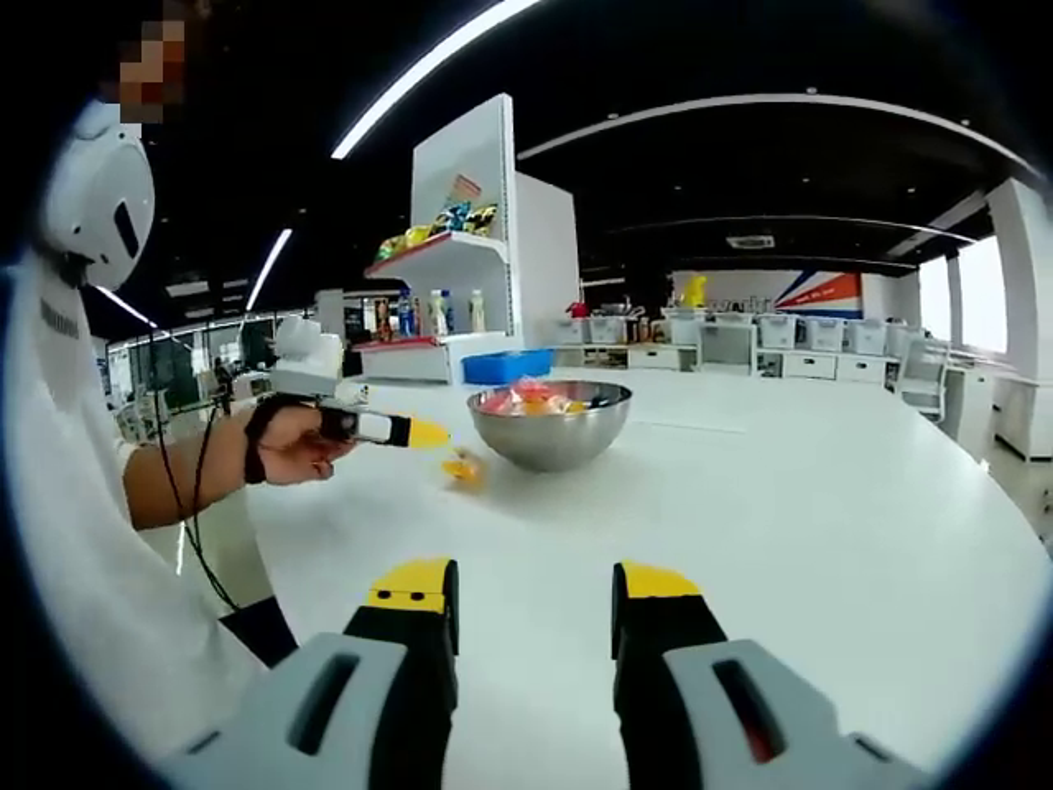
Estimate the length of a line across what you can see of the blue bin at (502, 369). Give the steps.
True size ~ 31.0 cm
Opposite edges: (465, 373), (551, 362)
Size in pixels = sqrt((551 - 465)**2 + (373 - 362)**2) = 87 px
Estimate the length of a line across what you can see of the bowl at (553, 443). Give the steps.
True size ~ 15.7 cm
Opposite edges: (481, 435), (625, 417)
Size in pixels = sqrt((625 - 481)**2 + (435 - 417)**2) = 145 px
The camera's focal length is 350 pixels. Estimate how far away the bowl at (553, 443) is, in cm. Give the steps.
Distance from the camera = focal length * true size / size in pixels = 350 * 15.7 / 145 = 37.9 cm
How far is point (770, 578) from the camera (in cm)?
18.2
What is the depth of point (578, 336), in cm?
299.0
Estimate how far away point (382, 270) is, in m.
1.422
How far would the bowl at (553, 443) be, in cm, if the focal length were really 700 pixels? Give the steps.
Distance from the camera = focal length * true size / size in pixels = 700 * 15.7 / 145 = 75.8 cm
